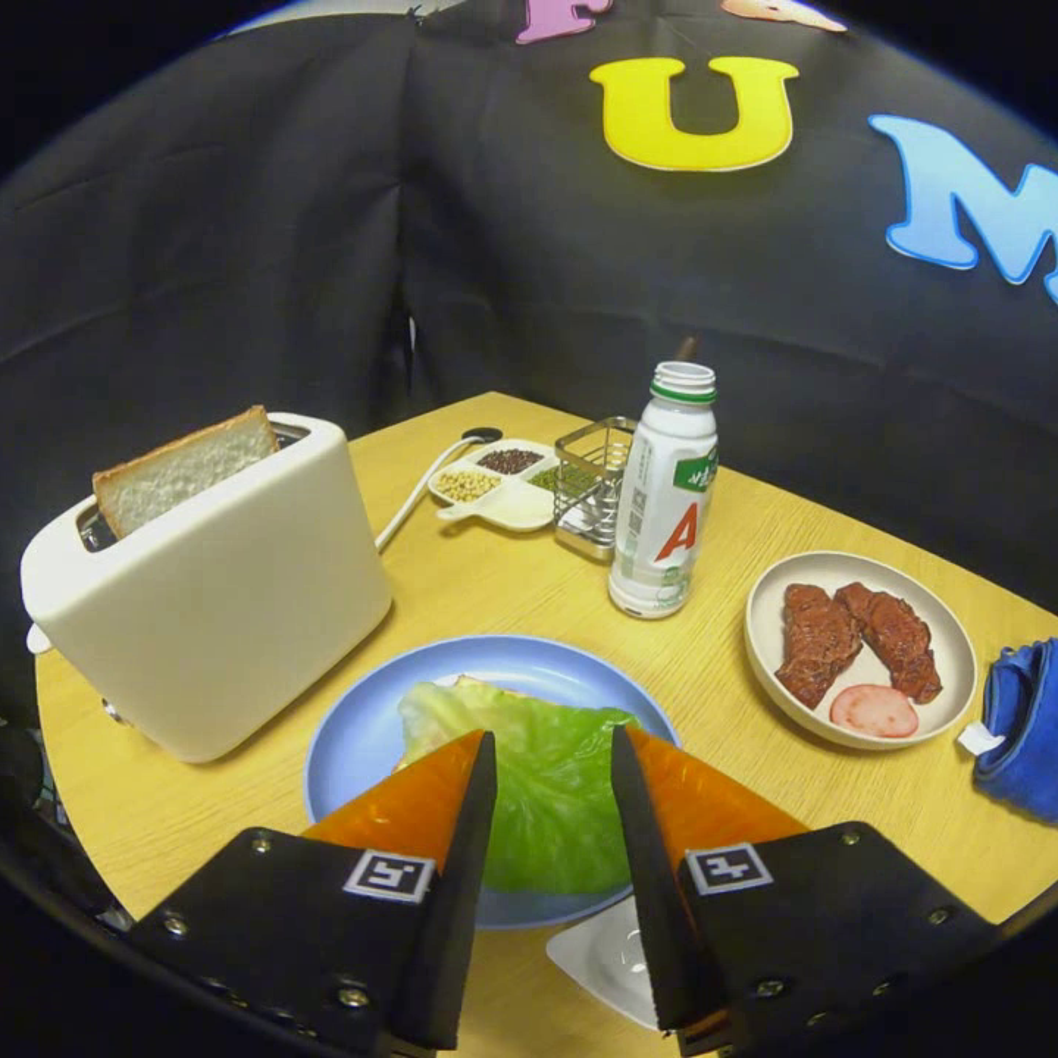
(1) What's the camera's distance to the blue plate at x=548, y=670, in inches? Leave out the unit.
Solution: 11.8
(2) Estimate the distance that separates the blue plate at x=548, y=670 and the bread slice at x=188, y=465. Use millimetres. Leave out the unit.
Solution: 254
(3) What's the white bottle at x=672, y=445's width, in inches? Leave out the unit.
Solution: 2.3
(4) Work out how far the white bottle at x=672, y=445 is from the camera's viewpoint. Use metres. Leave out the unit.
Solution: 0.278
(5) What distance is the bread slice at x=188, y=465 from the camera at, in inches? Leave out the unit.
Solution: 7.7
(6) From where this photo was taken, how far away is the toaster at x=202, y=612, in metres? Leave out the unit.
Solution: 0.194
